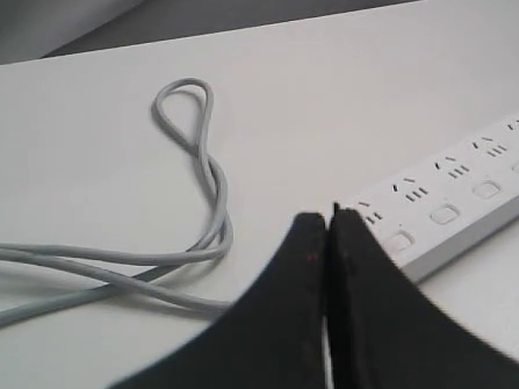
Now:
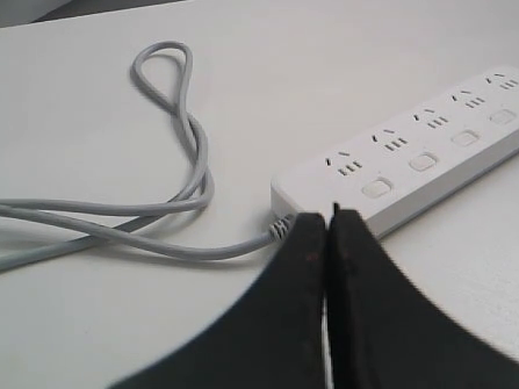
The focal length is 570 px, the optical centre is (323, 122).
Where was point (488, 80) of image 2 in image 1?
[510, 127]
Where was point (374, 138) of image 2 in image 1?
[394, 187]
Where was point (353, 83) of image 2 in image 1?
[372, 124]
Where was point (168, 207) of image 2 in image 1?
[187, 256]
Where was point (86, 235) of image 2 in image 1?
[105, 283]
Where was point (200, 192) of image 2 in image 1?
[219, 240]
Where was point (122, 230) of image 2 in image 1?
[140, 279]
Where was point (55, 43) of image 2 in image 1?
[78, 79]
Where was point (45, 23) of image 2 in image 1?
[65, 57]
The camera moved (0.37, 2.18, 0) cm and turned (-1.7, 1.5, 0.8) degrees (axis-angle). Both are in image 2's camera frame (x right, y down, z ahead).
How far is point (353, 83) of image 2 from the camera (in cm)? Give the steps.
Match in image 1: (372, 124)
Lens distortion: small
Corrected for the turn = (372, 124) rotated by (1.7, -1.5, -0.8) degrees = (357, 107)
Shift in y = 107 - 83 = 24 px
Pixels from centre = 107 - 122 = -15 px
Depth = (focal length * move down - pixels from centre * move ahead) / shift = (570 * 2.18 - (-15) * 0) / 24 = (1242.6 - 0) / 24 = 1242.6 / 24 = 51.8 cm
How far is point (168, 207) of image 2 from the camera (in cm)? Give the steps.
Match in image 1: (187, 256)
Lens distortion: small
Corrected for the turn = (187, 256) rotated by (1.7, -1.5, -0.8) degrees = (174, 241)
Shift in y = 241 - 207 = 34 px
Pixels from centre = 241 - 122 = 119 px
Depth = (focal length * move down - pixels from centre * move ahead) / shift = (570 * 2.18 - 119 * 0) / 34 = (1242.6 - 0) / 34 = 1242.6 / 34 = 36.5 cm
